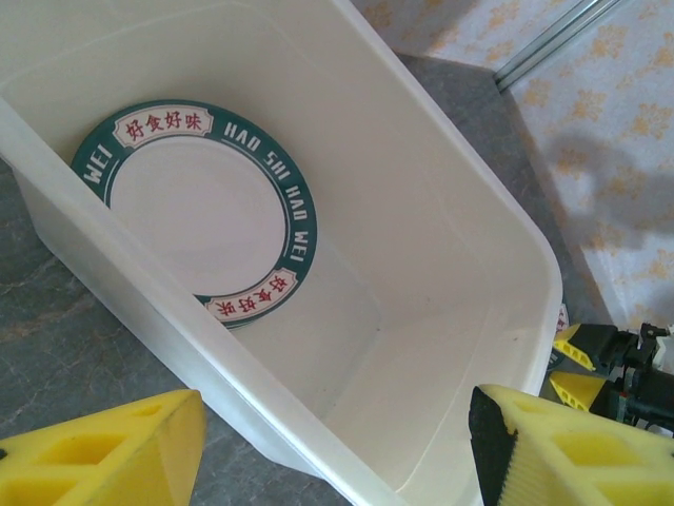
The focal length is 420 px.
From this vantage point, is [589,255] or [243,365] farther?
[589,255]

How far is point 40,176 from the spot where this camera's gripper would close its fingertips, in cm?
13.4

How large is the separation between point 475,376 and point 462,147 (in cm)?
15.7

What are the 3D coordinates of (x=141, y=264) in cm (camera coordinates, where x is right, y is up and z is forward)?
(-7.1, -0.4, 15.4)

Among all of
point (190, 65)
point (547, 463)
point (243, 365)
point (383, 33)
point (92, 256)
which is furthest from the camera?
point (383, 33)

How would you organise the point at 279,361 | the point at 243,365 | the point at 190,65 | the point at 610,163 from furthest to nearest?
the point at 610,163, the point at 279,361, the point at 190,65, the point at 243,365

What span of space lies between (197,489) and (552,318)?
0.28m

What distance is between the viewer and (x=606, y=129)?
66.2 cm

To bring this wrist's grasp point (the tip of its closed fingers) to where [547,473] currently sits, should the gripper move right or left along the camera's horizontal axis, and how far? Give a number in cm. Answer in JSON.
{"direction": "right", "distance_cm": 3.0}

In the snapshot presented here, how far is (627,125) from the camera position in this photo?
2.092ft

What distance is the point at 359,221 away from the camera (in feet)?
1.26

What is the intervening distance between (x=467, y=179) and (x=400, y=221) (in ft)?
0.24

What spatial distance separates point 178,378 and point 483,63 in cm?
70.9

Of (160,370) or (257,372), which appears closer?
(257,372)

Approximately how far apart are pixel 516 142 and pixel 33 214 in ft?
2.27

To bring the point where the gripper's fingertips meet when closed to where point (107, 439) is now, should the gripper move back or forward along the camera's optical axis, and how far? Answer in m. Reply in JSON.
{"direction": "back", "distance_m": 0.022}

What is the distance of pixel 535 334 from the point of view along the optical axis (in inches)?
10.54

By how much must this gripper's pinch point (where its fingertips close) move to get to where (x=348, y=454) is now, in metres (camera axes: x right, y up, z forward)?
(0.006, -0.049, 0.078)

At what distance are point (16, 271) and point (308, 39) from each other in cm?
26.1

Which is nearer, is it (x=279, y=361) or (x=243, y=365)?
(x=243, y=365)

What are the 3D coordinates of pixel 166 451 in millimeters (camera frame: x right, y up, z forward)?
(-30, -36, 75)

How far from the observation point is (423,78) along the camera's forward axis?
62.1 centimetres

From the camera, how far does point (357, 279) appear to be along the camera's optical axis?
42.4 centimetres

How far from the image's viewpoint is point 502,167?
65.3 centimetres

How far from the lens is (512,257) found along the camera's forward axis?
31.1 centimetres

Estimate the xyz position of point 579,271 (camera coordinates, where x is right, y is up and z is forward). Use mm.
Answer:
(419, -29, 695)

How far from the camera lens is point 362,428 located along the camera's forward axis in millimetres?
317
